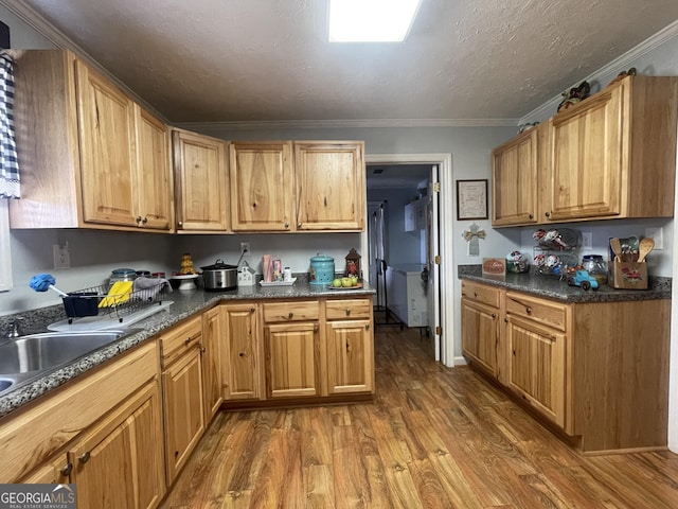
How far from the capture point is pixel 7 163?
117 centimetres

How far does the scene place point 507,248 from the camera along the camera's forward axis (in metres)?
2.91

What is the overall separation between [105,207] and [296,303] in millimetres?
1242

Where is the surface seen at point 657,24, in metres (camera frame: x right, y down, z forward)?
(1.71, -1.24, 1.61)

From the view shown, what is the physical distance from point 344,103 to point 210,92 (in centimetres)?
102

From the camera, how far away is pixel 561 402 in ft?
5.65

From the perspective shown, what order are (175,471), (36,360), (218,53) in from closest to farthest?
1. (36,360)
2. (175,471)
3. (218,53)

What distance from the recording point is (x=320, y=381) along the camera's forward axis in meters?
2.20

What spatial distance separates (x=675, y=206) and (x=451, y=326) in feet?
5.81

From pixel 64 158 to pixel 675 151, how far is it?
301cm

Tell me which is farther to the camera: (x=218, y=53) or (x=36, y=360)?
(x=218, y=53)

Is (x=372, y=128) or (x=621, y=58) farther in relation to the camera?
(x=372, y=128)

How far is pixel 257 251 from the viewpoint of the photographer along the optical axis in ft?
9.12

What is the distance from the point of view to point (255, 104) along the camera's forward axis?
2.38 meters

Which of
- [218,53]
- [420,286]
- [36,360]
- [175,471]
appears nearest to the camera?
[36,360]

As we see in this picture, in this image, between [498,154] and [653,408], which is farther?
[498,154]

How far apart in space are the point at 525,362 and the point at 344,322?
125 centimetres

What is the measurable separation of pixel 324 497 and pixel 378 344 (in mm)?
2245

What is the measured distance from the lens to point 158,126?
1.93m

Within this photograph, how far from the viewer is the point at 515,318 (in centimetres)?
211

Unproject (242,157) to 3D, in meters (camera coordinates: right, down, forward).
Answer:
(-0.78, -0.78, 2.41)

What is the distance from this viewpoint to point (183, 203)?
216 centimetres

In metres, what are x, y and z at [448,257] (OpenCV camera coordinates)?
(1.07, 0.03, 2.90)
